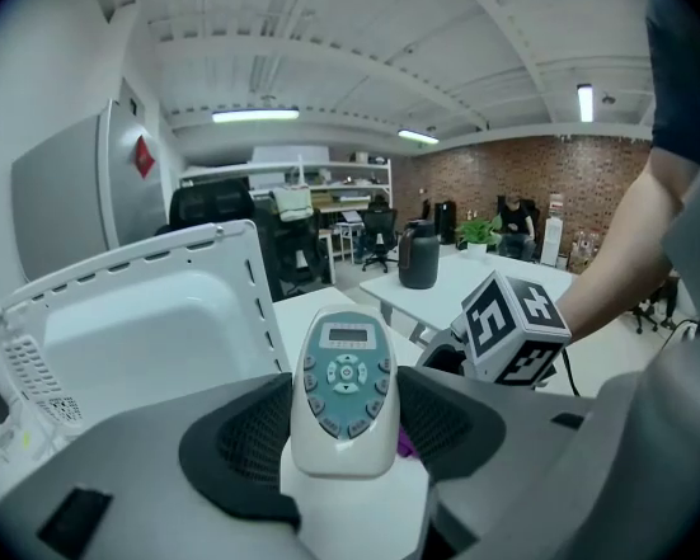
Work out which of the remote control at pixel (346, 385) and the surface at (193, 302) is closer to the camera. remote control at pixel (346, 385)
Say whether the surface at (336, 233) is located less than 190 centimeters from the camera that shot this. no
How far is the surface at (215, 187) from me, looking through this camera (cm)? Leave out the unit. 66.5
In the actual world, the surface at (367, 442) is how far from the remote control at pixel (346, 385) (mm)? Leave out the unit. 28
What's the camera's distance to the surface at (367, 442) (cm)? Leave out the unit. 7.1
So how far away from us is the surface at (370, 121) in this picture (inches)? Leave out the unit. 131.7
